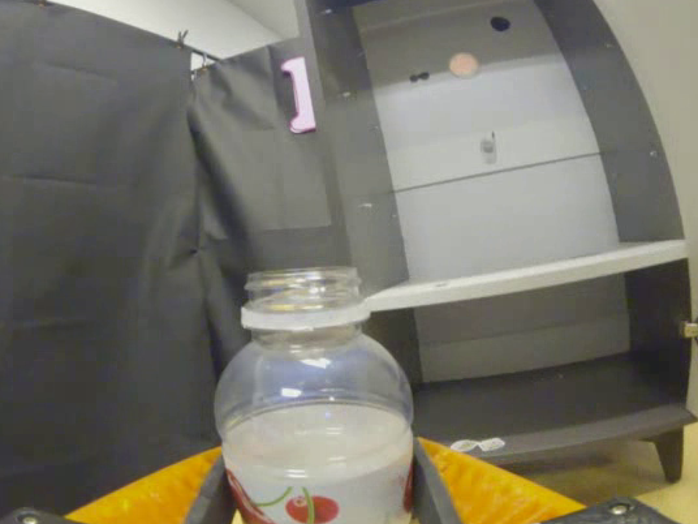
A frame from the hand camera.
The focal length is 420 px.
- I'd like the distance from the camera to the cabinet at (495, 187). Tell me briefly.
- The cabinet at (495, 187) appears at a camera distance of 655 millimeters.
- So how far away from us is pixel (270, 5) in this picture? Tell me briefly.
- The range from the camera to pixel (270, 5) is 2381 millimeters.
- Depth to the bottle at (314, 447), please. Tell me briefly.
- The range from the camera to the bottle at (314, 447) is 102 millimeters.
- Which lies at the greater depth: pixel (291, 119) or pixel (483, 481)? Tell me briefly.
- Of pixel (291, 119) and pixel (483, 481), the one with the larger depth is pixel (291, 119).
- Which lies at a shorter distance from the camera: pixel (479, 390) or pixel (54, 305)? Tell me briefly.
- Of pixel (479, 390) and pixel (54, 305), nearest the camera position is pixel (479, 390).
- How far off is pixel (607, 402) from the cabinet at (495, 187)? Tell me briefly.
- The estimated distance from pixel (607, 402) to the cabinet at (495, 187) is 420 millimeters.
